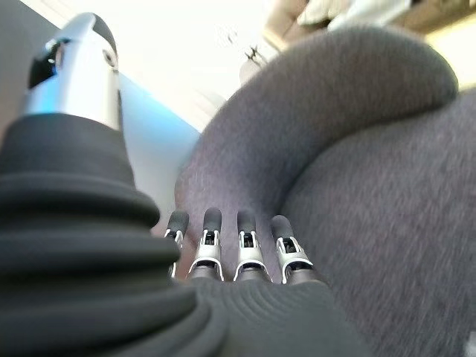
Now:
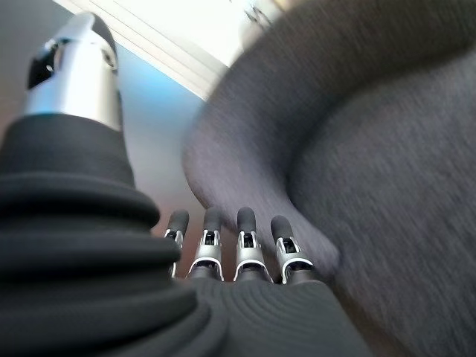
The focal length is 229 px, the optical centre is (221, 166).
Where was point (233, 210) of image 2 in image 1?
hidden
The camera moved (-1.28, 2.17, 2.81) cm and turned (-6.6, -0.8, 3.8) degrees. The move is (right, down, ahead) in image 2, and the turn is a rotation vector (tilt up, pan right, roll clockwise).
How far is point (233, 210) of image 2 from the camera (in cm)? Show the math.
Same point in image 1: hidden, so can't triangulate
Estimated depth ~ 49.9 cm
